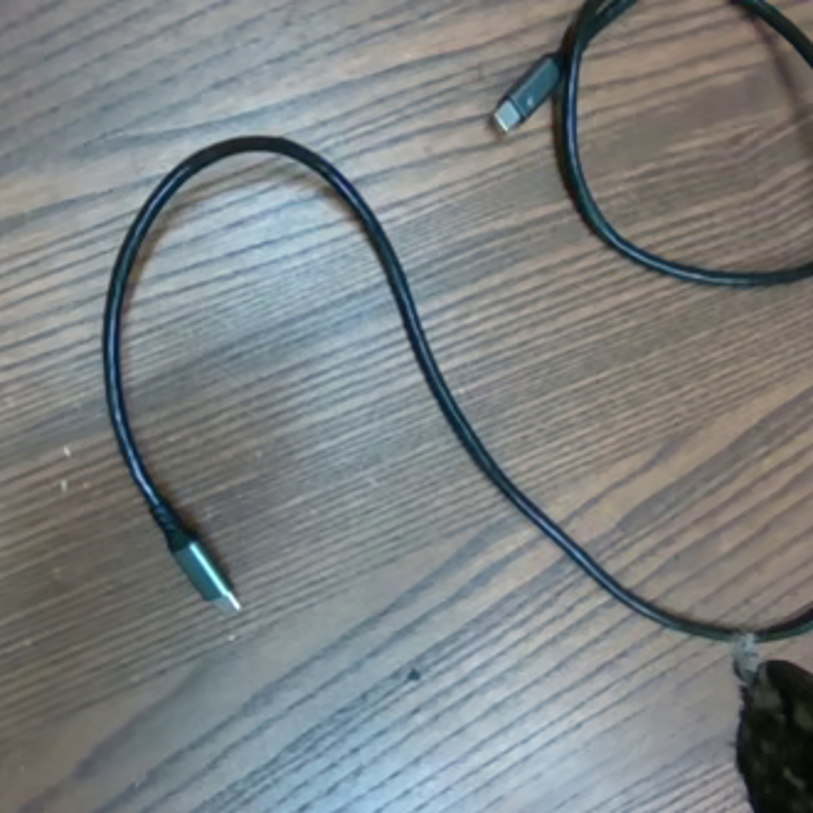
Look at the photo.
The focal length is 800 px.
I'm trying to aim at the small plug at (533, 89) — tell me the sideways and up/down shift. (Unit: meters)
right: 0.057 m, up: 0.051 m
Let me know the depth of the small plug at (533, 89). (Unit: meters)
0.265 m
